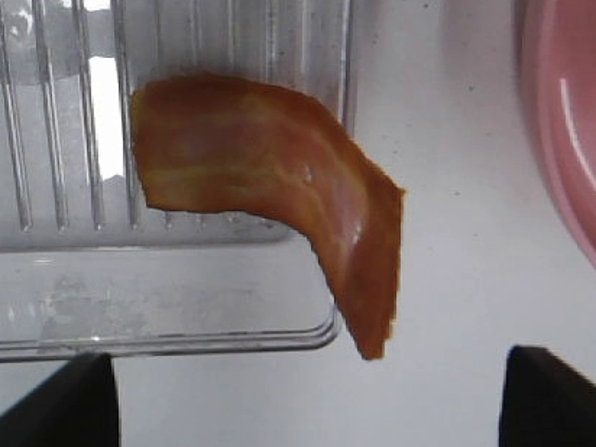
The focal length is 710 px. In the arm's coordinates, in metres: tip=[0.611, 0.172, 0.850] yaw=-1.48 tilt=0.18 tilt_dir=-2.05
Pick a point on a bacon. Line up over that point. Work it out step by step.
Bacon: pixel (222, 143)
Going straight down, the gripper lands at: (248, 152)
Offset right in the picture ≈ -0.008 m
Offset up in the picture ≈ 0.003 m
Picture right, in the arm's axes = (cos(yaw), sin(yaw)) = (cos(-1.48), sin(-1.48)) = (0.091, -0.996)
Picture up, in the arm's axes = (-sin(yaw), cos(yaw)) = (0.996, 0.091)
Move = offset right · picture right + offset up · picture up = -0.008 · (0.091, -0.996) + 0.003 · (0.996, 0.091) = (0.002, 0.008) m
Target = tip + move = (0.611, 0.172) + (0.002, 0.008) = (0.613, 0.180) m
Length of the move = √(0.002² + 0.008²) = 0.008 m
Already lined up (within 0.02 m)? 0.008 < 0.02, so yes
